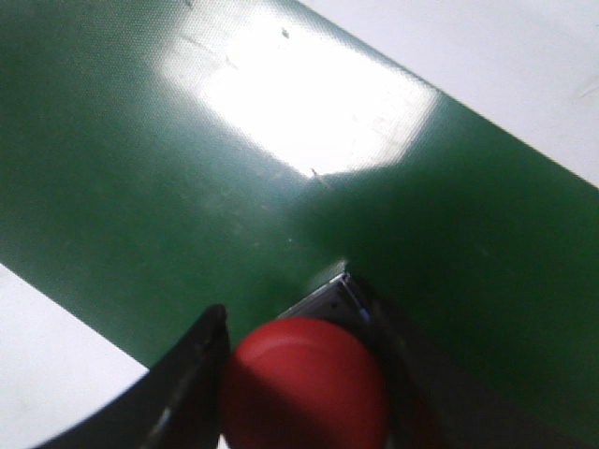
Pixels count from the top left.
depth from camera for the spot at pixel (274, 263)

175 mm.

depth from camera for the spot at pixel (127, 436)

64 mm.

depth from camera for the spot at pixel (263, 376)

92 mm.

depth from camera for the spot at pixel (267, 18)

171 mm.

